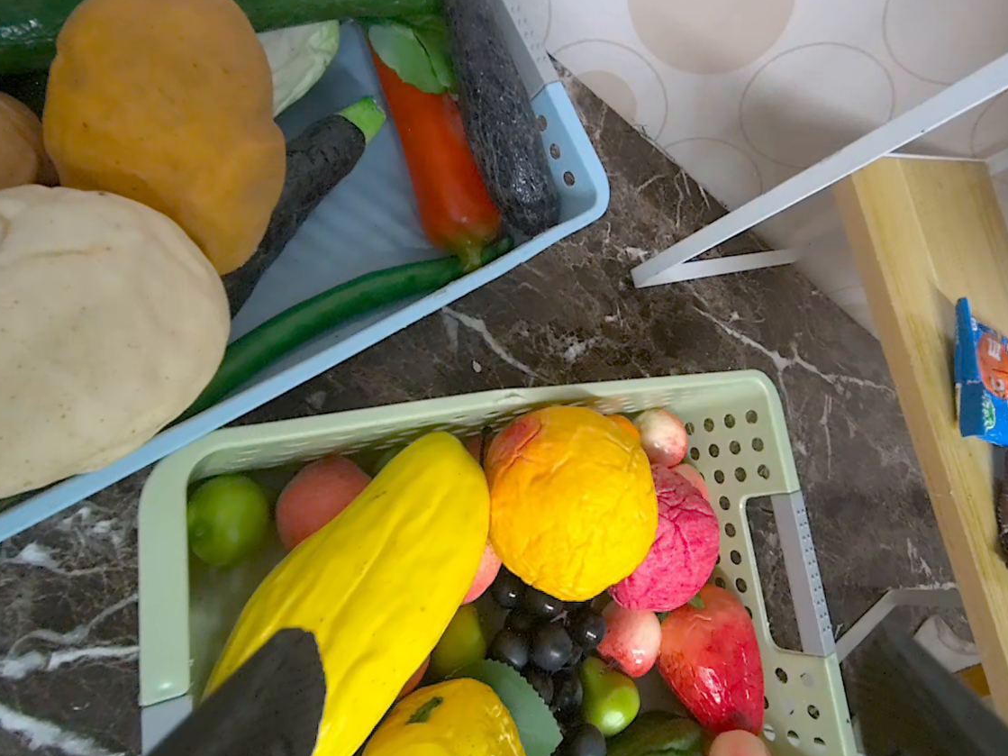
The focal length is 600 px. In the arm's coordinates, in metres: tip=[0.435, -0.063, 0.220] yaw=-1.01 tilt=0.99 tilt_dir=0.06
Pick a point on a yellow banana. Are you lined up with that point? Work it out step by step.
Yellow banana: at (384, 558)
Going straight down, the gripper lands at: (344, 622)
Offset right in the image ≈ 0.011 m
Offset up in the image ≈ 0.018 m
Image right, in the arm's axes = (cos(yaw), sin(yaw)) = (cos(-1.01), sin(-1.01)) = (0.532, -0.847)
Image up, in the arm's axes = (-sin(yaw), cos(yaw)) = (0.847, 0.532)
Move = offset right · image right + offset up · image up = 0.011 · (0.532, -0.847) + 0.018 · (0.847, 0.532) = (0.021, 0.000) m
New position = tip + move = (0.435, -0.063) + (0.021, 0.000) = (0.456, -0.063) m
Length of the move = √(0.021² + 0.000²) = 0.021 m
Lined up (within 0.02 m)? 0.021 ≥ 0.02, so no
